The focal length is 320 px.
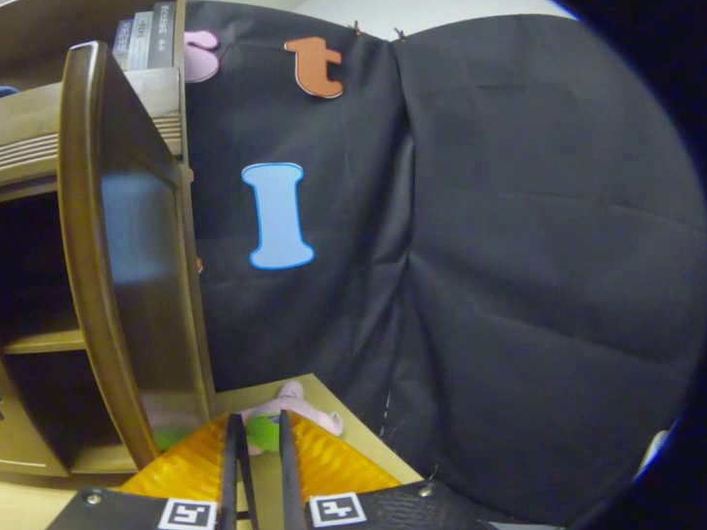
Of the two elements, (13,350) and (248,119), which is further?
(248,119)

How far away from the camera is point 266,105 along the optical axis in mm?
717

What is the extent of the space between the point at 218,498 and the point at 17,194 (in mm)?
367

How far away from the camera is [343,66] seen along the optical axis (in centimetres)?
82.5

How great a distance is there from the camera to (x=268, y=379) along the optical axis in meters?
0.865

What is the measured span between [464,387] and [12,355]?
42.64 inches

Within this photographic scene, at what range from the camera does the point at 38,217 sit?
366 mm

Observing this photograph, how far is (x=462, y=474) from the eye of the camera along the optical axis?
0.834 m

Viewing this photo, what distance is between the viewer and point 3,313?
0.256m

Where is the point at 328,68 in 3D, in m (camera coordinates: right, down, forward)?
(-0.014, -0.688, 0.803)

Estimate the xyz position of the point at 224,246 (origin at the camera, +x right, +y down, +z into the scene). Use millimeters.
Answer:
(-313, -55, 717)

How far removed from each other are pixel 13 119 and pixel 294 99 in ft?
2.371

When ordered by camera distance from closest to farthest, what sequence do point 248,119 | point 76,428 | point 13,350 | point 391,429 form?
point 13,350
point 76,428
point 248,119
point 391,429

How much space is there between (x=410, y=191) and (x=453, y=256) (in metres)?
0.263

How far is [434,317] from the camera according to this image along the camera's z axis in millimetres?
963

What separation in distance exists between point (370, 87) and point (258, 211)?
1.991ft

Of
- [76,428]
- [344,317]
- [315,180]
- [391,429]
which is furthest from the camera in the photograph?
[391,429]

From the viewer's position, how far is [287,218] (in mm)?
793

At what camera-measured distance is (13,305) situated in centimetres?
29.9

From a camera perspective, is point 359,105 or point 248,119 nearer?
point 248,119

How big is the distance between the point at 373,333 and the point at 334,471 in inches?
38.32

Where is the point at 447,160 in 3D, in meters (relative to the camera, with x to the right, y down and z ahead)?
(0.300, -0.343, 0.864)

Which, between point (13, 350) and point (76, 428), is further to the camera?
point (76, 428)
